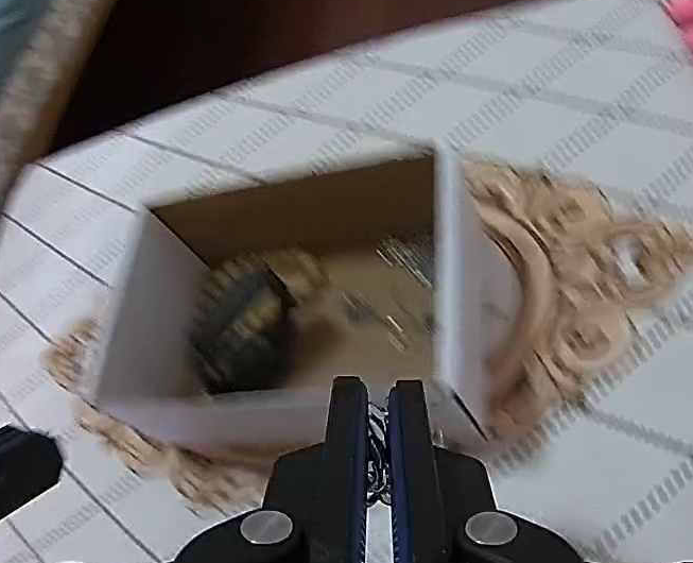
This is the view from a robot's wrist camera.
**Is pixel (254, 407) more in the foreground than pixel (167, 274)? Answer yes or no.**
yes

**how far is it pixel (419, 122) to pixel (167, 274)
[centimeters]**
About 18.5 cm apart.

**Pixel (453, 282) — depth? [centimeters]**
Somewhere near 26.0 cm.

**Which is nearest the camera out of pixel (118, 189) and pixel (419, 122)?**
Going with pixel (419, 122).

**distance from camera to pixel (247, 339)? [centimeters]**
Roughly 32.7 cm from the viewpoint.

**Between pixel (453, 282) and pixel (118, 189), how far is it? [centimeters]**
Roughly 33.9 cm in a straight line.

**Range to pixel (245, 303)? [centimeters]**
Approximately 31.8 cm.

